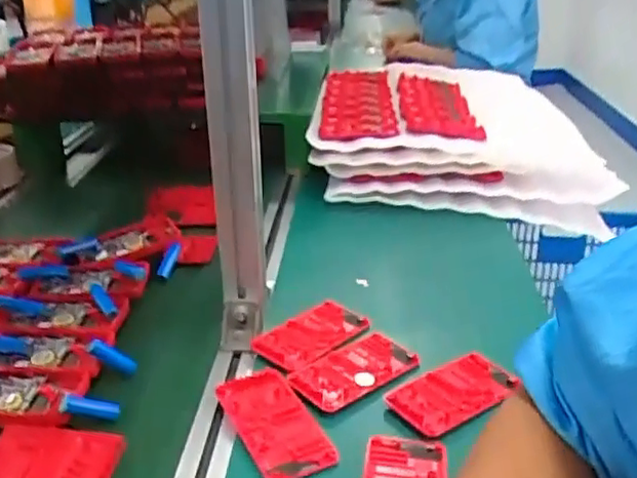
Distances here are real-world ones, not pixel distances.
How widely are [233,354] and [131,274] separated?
16.1cm

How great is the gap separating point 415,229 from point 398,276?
12.1 cm

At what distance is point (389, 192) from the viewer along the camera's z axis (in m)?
0.956

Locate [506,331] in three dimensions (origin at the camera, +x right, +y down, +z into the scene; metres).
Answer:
(0.348, 0.172, 1.235)

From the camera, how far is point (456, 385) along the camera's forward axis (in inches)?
23.42

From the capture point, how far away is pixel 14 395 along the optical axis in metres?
0.563

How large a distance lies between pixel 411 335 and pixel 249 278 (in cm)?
61.4

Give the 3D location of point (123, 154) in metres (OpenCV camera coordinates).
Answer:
(-0.314, -0.136, 1.062)

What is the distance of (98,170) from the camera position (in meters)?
1.077

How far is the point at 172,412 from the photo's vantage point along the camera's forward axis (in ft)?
2.083

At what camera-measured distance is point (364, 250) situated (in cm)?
103.4

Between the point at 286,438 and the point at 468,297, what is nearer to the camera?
the point at 286,438

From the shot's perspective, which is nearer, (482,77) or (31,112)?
(31,112)

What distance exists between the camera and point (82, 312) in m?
0.674

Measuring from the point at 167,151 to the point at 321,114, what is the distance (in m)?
0.255

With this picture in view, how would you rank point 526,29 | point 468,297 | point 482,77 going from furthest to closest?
point 526,29 > point 482,77 > point 468,297

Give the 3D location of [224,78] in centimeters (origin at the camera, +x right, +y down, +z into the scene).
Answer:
(-8.3, -14.1, 58.2)

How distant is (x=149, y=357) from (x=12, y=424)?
14.8cm

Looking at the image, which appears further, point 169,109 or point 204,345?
point 169,109

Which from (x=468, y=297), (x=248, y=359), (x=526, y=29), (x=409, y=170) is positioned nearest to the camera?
(x=248, y=359)

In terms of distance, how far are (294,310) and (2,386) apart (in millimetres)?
630

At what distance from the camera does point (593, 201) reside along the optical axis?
3.302 ft

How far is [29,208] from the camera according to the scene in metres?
1.015
